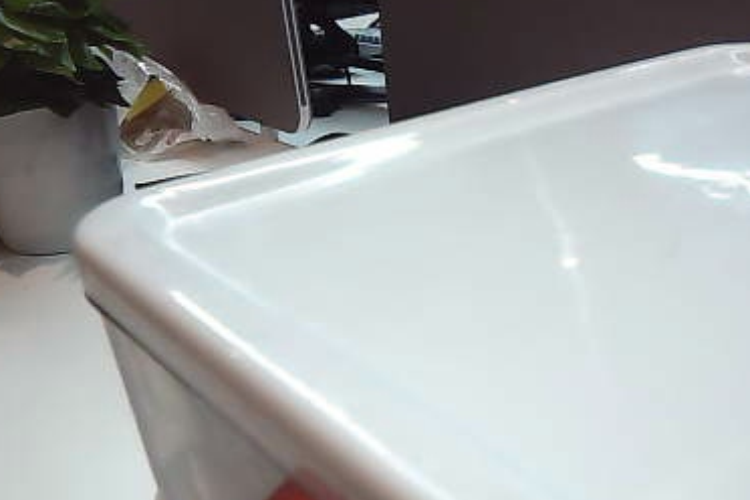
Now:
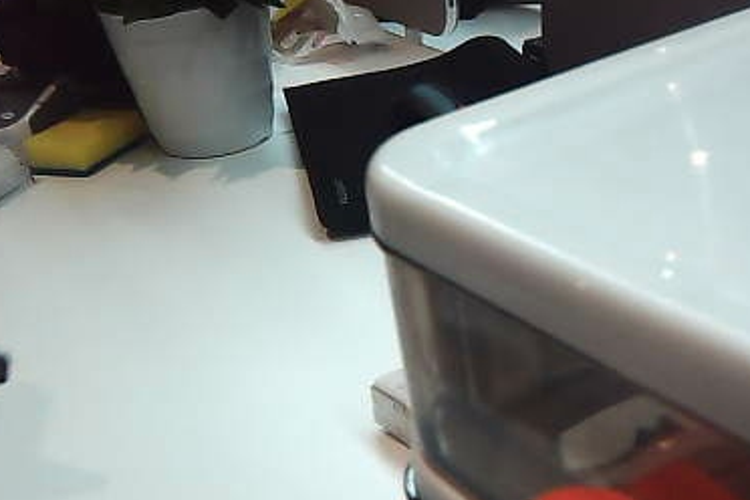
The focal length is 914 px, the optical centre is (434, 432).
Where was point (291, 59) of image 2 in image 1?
[146, 156]
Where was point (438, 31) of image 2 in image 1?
[292, 128]
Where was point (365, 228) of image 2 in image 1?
hidden
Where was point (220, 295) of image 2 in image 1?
[62, 393]
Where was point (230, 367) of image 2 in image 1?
[70, 468]
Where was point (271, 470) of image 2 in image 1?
out of view
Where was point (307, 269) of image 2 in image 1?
hidden
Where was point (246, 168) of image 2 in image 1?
hidden
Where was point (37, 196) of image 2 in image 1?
out of view
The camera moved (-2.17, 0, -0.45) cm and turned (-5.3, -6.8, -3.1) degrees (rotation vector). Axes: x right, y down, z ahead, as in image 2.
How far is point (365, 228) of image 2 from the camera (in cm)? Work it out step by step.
In image 1: hidden, so can't triangulate
Depth ~ 70.2 cm
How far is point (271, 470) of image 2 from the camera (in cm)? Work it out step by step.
In image 1: out of view, so can't triangulate
Depth ~ 48.0 cm
